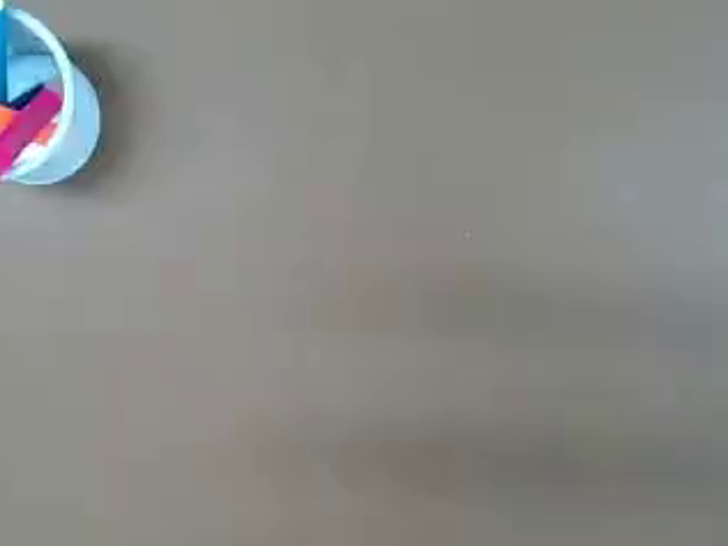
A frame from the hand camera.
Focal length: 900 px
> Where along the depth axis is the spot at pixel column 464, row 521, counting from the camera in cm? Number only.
60
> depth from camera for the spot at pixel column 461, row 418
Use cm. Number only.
59
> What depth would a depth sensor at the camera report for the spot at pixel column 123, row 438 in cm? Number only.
57
